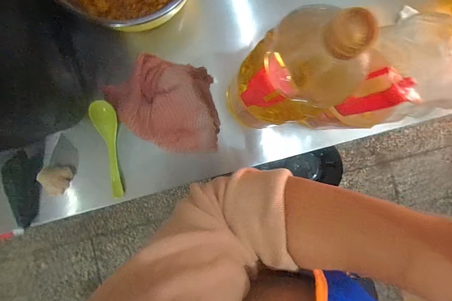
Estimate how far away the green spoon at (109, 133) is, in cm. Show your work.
Edges: (94, 100), (123, 195)
Actual size across the view ≈ 16.5 cm
Size in pixels = √((123 - 94)² + (195 - 100)²) = 99 px
Focal length ≈ 250 px
Distance from the camera = focal length × actual size / size in pixels = 250 × 16.5 / 99 = 41.7 cm
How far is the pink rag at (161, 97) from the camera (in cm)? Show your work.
Edges: (104, 98), (212, 98)
Actual size across the view ≈ 18.3 cm
Size in pixels = 212 - 104 = 108 px
Distance from the camera = focal length × actual size / size in pixels = 250 × 18.3 / 108 = 42.4 cm
